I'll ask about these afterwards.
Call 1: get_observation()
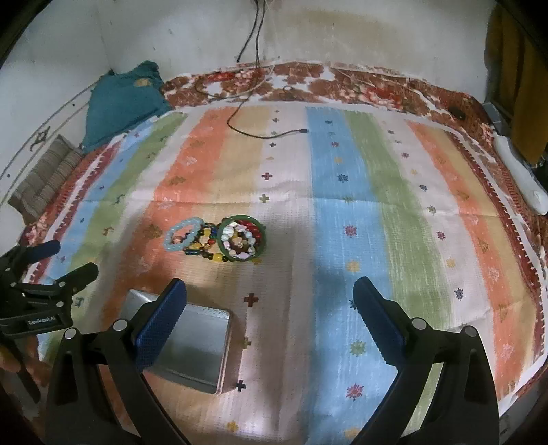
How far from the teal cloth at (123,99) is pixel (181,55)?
Close to 37.1 cm.
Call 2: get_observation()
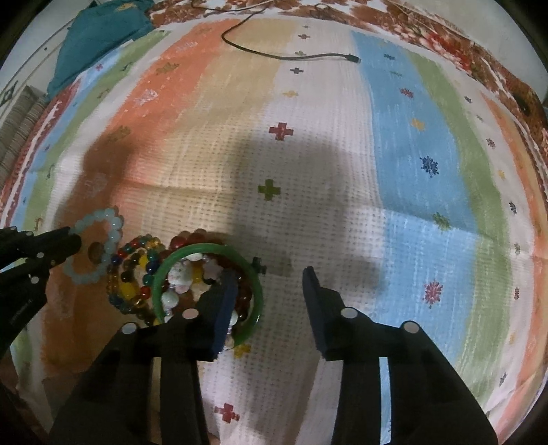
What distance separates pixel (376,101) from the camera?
It's about 17.9 cm away.
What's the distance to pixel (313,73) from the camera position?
19.6 cm.
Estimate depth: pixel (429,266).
Pixel (429,266) sits about 12.6 cm away.
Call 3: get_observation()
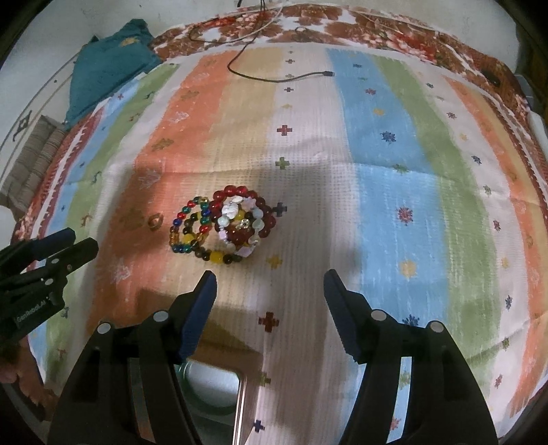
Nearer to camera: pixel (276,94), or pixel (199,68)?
Pixel (276,94) is the nearer one.
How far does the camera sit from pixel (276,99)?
The depth is 28.9 cm.
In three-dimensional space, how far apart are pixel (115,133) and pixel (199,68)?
About 24.0 cm apart.
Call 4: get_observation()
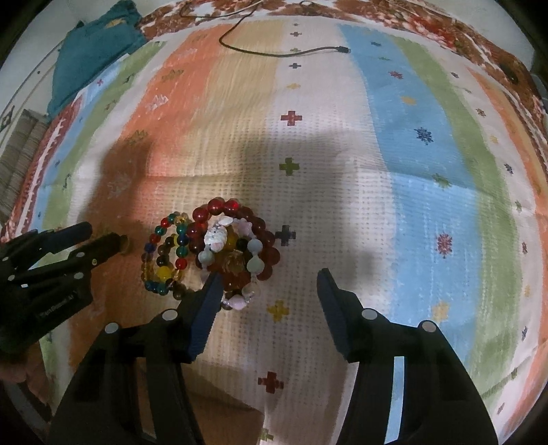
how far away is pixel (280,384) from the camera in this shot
Roughly 12.0 cm.
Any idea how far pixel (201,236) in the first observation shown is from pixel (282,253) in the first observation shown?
About 13.2 cm, straight-line.
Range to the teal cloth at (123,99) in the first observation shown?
Depth: 59.5 cm.
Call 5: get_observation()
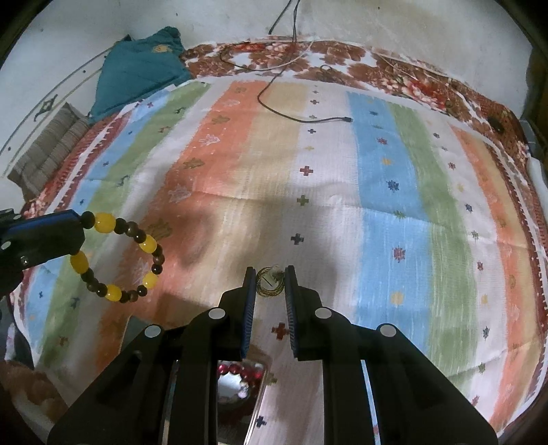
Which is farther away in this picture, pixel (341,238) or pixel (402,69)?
Pixel (402,69) sits farther back.
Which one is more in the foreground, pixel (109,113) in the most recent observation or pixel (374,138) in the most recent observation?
Pixel (374,138) in the most recent observation, I think.
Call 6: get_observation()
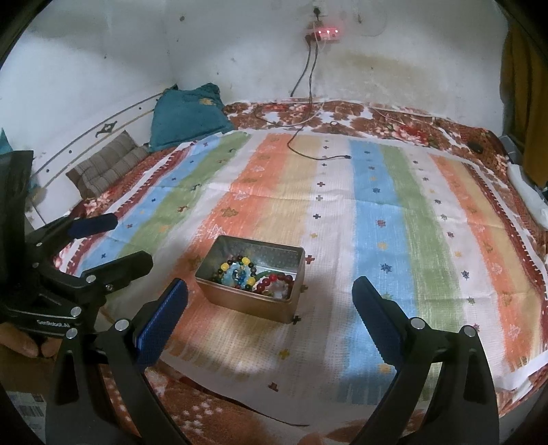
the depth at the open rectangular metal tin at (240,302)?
Depth: 27.1 cm.
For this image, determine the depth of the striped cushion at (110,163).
I'd estimate 67.2 cm.
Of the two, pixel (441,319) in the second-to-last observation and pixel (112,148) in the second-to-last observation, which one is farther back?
I think pixel (112,148) in the second-to-last observation.
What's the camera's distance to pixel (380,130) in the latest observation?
About 76.2 cm.
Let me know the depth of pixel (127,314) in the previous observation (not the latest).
Depth: 20.5 cm.
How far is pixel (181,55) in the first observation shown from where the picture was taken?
Somewhere near 70.9 cm.
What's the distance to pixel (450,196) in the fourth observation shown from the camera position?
Its depth is about 14.3 cm.
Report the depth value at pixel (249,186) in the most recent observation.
Its depth is about 53.5 cm.
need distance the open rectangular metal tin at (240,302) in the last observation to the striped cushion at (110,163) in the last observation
~84.7 cm
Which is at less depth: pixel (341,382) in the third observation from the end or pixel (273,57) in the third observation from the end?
Pixel (341,382) in the third observation from the end is nearer the lens.
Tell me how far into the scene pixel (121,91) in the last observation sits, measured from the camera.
73.8 cm.
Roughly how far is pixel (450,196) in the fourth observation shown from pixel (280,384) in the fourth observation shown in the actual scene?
Looks like 21.4 cm.
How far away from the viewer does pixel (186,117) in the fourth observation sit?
It's 20.4 cm away.
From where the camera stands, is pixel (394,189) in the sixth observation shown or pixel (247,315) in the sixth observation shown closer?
Closer: pixel (247,315) in the sixth observation shown
